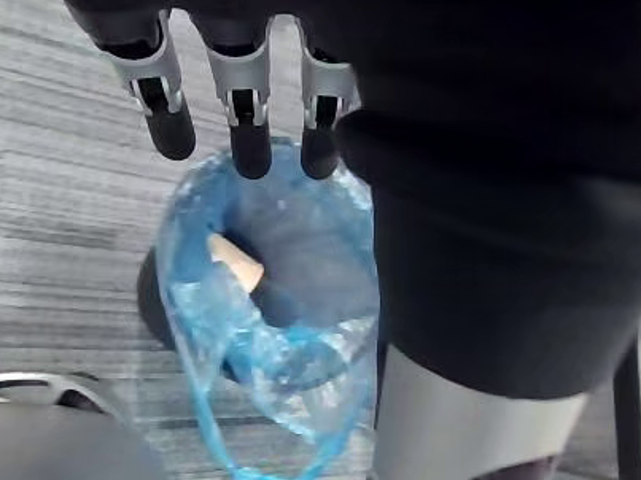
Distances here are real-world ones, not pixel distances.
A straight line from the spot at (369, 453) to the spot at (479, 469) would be 66.4 cm long.
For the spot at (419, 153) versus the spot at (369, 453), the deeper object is the spot at (369, 453).
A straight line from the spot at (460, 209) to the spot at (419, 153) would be 0.9 cm long.
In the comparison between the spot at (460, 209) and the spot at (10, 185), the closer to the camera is the spot at (460, 209).
